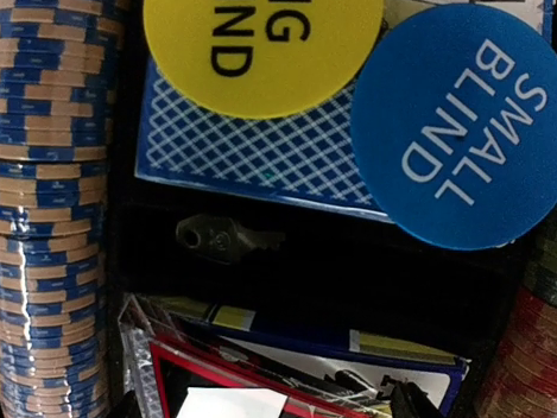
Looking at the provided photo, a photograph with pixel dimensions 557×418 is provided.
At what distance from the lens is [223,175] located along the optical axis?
88 millimetres

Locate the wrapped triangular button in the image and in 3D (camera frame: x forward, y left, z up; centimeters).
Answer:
(254, 411), at (8.8, 0.5, -4.7)

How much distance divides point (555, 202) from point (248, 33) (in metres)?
0.072

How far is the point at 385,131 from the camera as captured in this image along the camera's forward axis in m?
0.076

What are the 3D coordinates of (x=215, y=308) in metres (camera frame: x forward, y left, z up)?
(0.103, 0.016, -0.026)

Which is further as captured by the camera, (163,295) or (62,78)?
(163,295)

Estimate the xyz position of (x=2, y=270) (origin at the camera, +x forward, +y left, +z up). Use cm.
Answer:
(8.1, 6.5, -1.5)

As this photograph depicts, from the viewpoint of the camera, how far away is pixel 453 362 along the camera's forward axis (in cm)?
9.3

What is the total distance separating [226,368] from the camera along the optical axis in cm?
8.7

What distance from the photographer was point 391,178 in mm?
78

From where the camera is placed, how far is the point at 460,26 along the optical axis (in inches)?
2.71

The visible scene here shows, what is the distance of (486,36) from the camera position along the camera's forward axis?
2.68 inches

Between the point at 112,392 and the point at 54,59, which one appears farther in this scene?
the point at 112,392

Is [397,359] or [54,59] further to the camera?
[397,359]

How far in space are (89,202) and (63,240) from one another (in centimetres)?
1.1

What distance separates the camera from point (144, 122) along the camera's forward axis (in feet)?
0.290

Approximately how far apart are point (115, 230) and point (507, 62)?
0.320 feet

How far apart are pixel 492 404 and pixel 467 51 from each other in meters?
0.084
